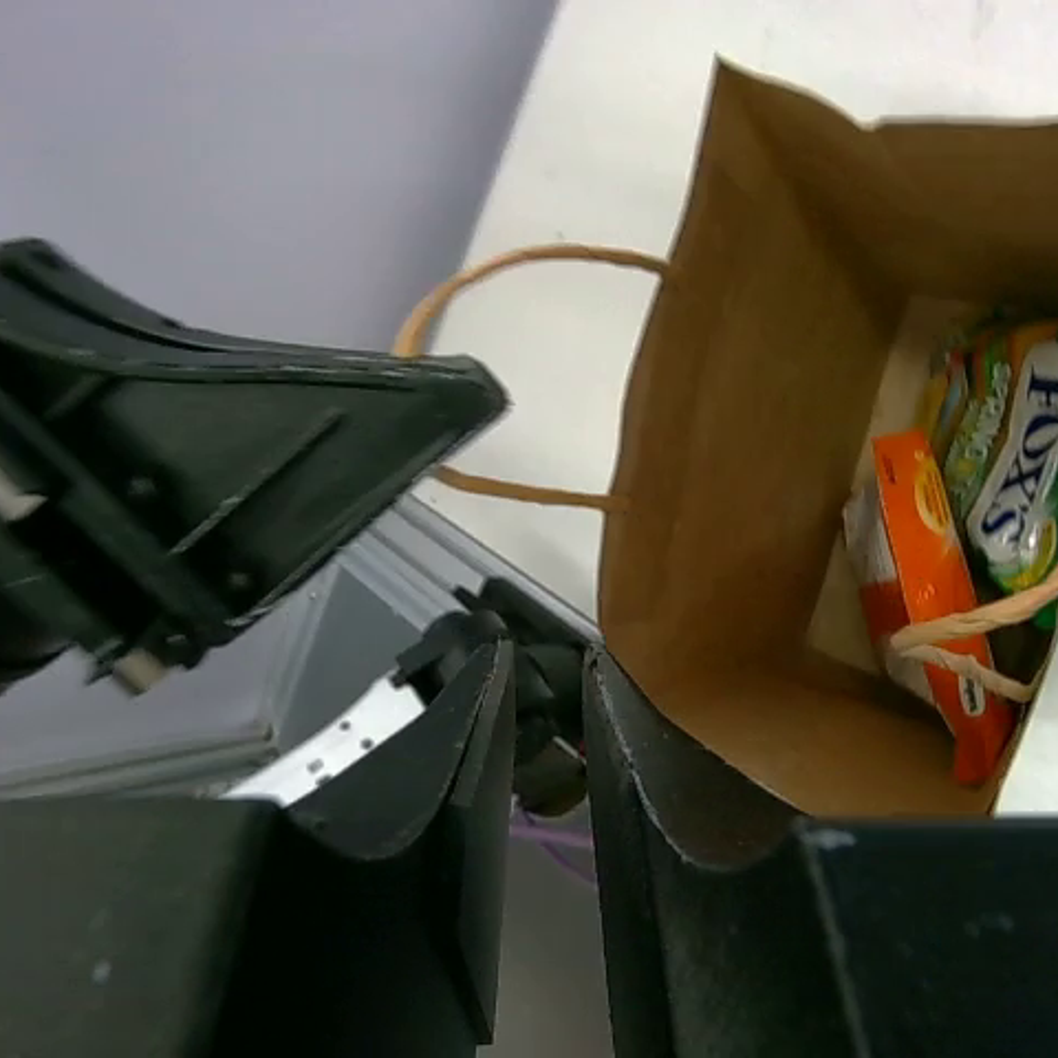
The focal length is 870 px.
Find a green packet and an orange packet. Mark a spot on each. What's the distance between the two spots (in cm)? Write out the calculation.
Green packet: at (1008, 424), depth ≈ 37.3 cm
Orange packet: at (904, 549), depth ≈ 35.3 cm
Difference across the image ≈ 7.6 cm
Depth difference = 37.3 - 35.3 = 2.0 cm
Total distance = √(difference across the image² + depth difference²) = √(7.6² + 2.0²) = 7.9 cm
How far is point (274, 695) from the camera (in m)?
0.828
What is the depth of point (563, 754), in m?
0.552
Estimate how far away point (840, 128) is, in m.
0.282
